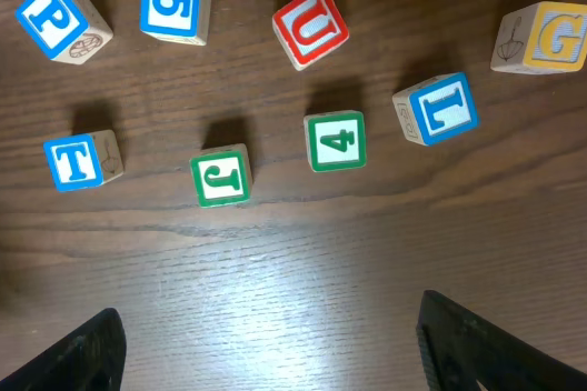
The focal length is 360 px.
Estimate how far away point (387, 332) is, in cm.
26.0
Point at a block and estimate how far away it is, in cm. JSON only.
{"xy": [546, 32], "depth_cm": 17.7}
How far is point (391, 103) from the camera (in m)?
0.218
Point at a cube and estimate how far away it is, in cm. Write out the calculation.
Position in the image: (435, 106)
Endpoints: (426, 81), (446, 139)
Apparent span = √((446 - 426)² + (139 - 81)²) = 61 px
True span ≈ 3.2 cm
Depth = focal length · true span / apparent span = 360 · 3.2 / 61 = 18.9 cm
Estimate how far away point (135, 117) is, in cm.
22.8
